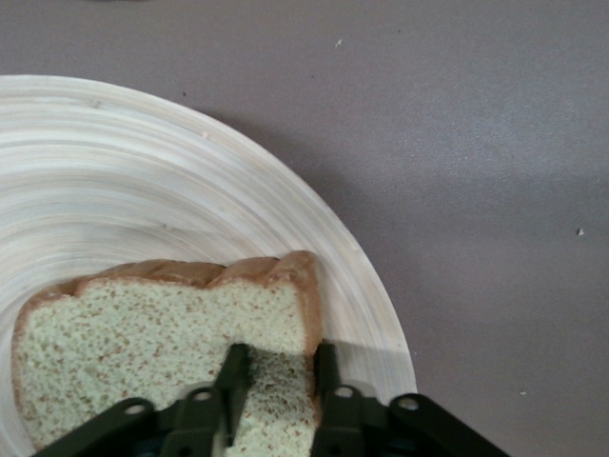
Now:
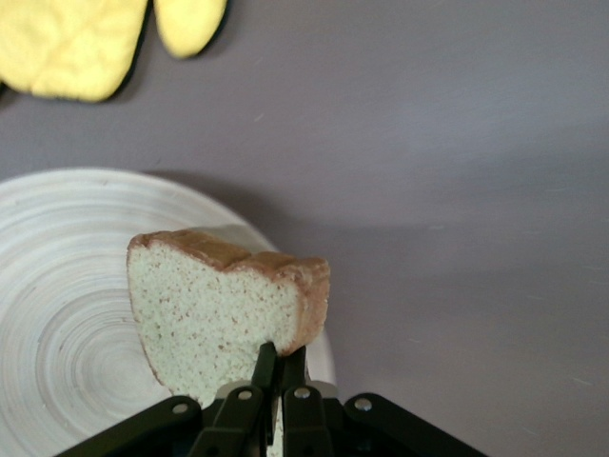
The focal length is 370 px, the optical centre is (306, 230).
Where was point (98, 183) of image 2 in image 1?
[88, 105]
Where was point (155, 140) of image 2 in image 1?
[184, 62]
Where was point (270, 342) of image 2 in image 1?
moved
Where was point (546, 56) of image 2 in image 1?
out of view
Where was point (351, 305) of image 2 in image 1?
[441, 335]
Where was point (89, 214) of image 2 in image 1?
[72, 158]
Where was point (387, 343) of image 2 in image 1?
[486, 395]
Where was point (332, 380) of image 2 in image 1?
hidden
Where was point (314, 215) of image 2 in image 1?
[406, 198]
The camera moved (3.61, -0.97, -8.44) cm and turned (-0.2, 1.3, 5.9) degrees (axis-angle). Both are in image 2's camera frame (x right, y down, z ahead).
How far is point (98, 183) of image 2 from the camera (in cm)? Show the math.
In image 1: (88, 105)
Lens distortion: small
With the camera's turn undone = (88, 105) rotated by (0.2, -1.3, -5.9) degrees = (64, 126)
Parallax in y = 126 - 183 = -57 px
Pixels from centre = 126 - 230 = -104 px
Depth = (focal length * move down - pixels from centre * move ahead) / parallax = (370 * (-0.97) - (-104) * (-8.44)) / (-57) = (-358.9 - 877.76) / (-57) = -1236.66 / (-57) = 21.7 cm
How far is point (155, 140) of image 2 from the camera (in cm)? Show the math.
In image 1: (184, 62)
Lens distortion: small
With the camera's turn undone = (184, 62) rotated by (0.2, -1.3, -5.9) degrees = (158, 73)
Parallax in y = 73 - 140 = -67 px
Pixels from centre = 73 - 230 = -157 px
Depth = (focal length * move down - pixels from centre * move ahead) / parallax = (370 * (-0.97) - (-157) * (-8.44)) / (-67) = (-358.9 - 1325.08) / (-67) = -1683.98 / (-67) = 25.1 cm
